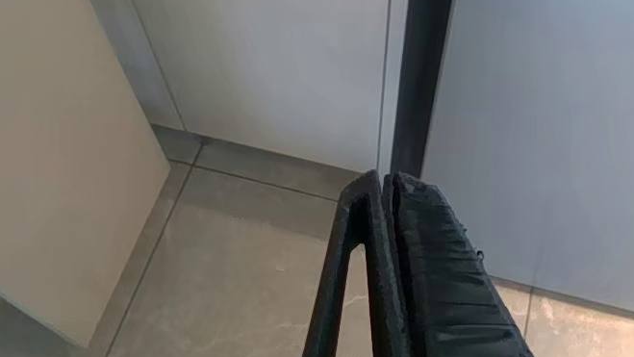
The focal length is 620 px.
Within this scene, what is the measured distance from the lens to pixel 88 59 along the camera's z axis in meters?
0.697

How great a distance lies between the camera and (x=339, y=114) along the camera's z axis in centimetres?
79.5

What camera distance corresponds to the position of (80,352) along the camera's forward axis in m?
0.878

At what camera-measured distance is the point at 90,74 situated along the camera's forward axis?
27.83 inches

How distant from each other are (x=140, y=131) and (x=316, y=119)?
0.235 meters

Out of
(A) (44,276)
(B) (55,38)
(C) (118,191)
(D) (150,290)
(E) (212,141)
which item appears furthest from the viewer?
(E) (212,141)

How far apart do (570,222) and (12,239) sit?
0.602 metres

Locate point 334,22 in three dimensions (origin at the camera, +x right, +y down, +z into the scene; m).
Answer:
(0.019, -0.162, 0.665)

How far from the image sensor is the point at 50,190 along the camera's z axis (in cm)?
68.5

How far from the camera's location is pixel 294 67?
74.4cm

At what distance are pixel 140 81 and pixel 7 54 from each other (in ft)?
0.963

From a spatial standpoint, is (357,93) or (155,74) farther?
(155,74)

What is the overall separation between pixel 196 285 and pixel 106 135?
0.873ft

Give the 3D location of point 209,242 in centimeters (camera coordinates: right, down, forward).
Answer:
(-16.0, 9.8, 94.0)

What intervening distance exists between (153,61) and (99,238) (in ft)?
0.783

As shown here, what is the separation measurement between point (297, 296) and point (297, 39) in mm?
378

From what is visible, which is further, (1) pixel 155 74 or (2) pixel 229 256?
(2) pixel 229 256

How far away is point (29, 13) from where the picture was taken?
0.594 m

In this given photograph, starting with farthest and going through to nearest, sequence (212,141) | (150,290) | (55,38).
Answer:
(212,141), (150,290), (55,38)

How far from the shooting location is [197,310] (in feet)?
2.937

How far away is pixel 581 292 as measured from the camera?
83.6cm

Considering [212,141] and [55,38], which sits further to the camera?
[212,141]

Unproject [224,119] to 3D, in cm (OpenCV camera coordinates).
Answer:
(-12.7, -8.0, 88.2)
